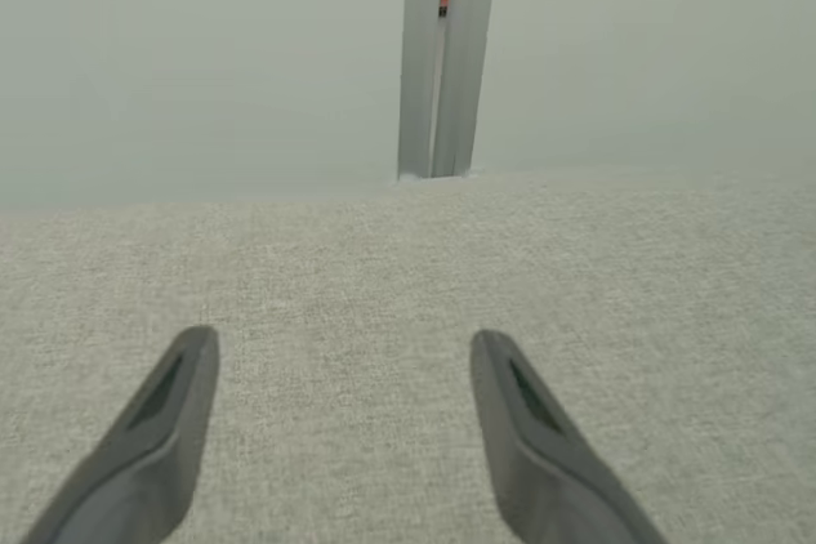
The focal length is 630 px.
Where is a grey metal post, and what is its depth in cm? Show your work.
Pixel: (446, 29)
Opposite edges: (402, 21), (489, 27)
Size in pixels = √((489 - 402)² + (27 - 21)²) = 87 px
Physical size ≈ 7.8 cm
Depth = focal length · physical size / size in pixels = 630 · 7.8 / 87 = 56.5 cm
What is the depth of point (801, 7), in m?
0.58
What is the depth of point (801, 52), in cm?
60.2
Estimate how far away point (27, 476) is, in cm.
15.9
